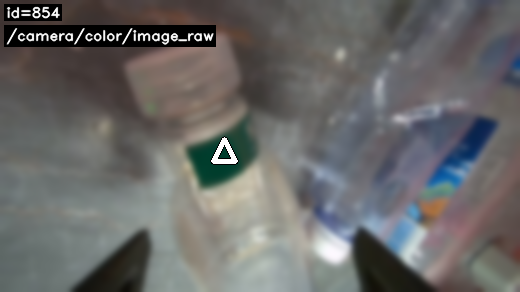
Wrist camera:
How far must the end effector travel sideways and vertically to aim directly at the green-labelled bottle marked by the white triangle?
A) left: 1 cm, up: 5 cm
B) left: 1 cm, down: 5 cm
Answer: A)
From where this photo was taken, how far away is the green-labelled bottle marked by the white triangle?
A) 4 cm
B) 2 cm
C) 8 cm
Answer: C)
